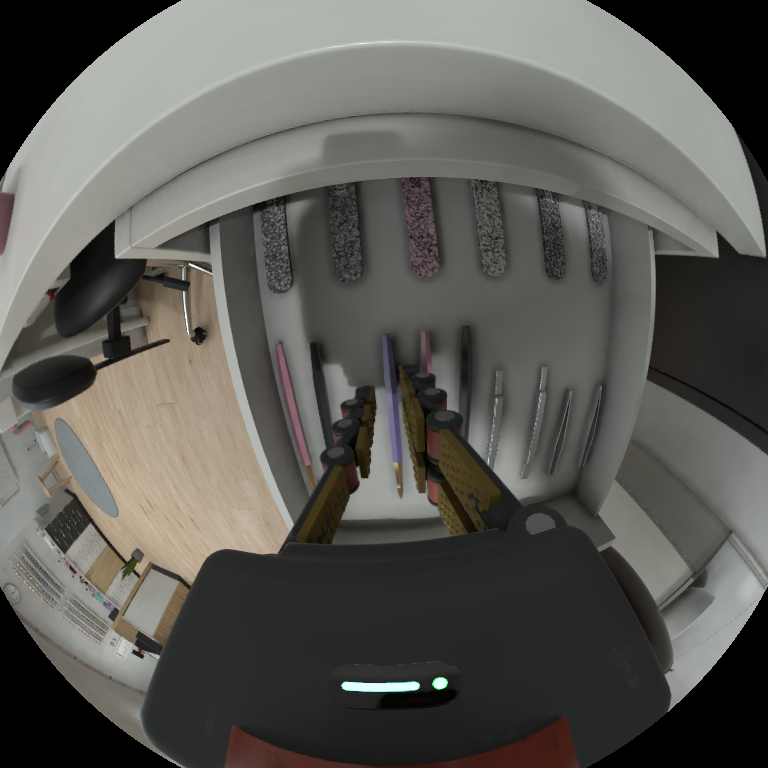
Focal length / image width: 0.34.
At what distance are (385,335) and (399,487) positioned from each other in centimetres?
14.1

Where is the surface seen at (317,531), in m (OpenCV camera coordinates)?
(-0.021, 0.047, 0.073)

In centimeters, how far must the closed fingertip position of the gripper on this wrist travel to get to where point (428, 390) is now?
4.7

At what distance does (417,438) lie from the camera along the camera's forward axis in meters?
0.11

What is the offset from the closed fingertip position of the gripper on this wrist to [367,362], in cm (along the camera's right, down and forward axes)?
(-1.6, -3.1, 3.0)

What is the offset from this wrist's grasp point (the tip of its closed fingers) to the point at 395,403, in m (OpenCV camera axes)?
(0.006, 0.000, 0.033)

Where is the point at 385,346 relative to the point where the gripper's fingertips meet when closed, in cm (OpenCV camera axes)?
(-0.2, -4.2, 1.8)

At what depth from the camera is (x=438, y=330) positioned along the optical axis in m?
0.19

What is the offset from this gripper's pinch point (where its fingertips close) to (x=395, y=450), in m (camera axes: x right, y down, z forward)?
(0.006, 0.041, 0.047)

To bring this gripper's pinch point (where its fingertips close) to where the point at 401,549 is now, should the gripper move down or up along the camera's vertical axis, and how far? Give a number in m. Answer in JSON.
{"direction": "down", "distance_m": 0.021}

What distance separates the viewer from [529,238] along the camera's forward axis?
0.533ft

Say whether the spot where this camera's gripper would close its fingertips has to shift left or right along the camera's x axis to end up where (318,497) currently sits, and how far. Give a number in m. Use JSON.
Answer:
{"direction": "left", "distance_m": 0.026}

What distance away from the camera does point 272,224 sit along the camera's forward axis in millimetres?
157

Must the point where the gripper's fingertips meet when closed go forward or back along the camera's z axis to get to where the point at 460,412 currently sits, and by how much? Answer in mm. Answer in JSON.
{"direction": "forward", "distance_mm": 37}

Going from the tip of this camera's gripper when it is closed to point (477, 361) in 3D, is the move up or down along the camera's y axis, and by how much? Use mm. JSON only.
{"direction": "up", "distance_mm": 33}

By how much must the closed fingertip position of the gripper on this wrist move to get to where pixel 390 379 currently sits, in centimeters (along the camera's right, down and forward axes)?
(0.2, -1.8, 2.5)

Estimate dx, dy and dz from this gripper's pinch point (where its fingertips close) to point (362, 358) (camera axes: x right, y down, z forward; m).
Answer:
(-0.020, -0.034, 0.029)

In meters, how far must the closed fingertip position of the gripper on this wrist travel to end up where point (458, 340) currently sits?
0.08
